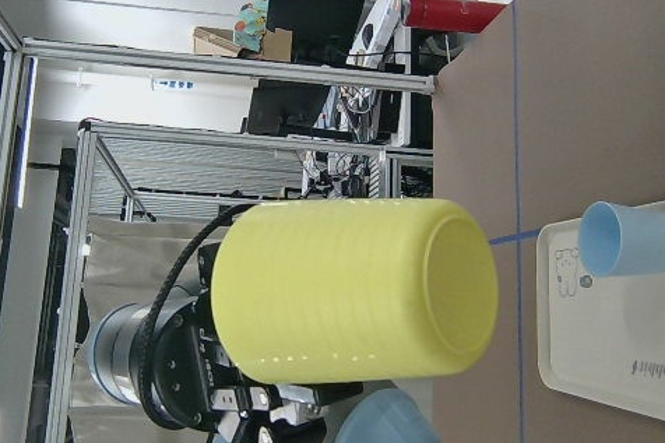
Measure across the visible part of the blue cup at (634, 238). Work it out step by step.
Actual size ≈ 6.6 cm
Edges: (634, 208), (634, 274)
Size in the image = 274 − 208 = 66 px
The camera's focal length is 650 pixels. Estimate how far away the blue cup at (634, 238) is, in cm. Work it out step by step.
Depth = focal length × actual size / size in the image = 650 × 6.6 / 66 = 65.0 cm
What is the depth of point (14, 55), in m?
1.339
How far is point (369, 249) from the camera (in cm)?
26.0
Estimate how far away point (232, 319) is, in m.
0.290
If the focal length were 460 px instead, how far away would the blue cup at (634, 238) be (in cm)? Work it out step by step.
Depth = focal length × actual size / size in the image = 460 × 6.6 / 66 = 46.0 cm
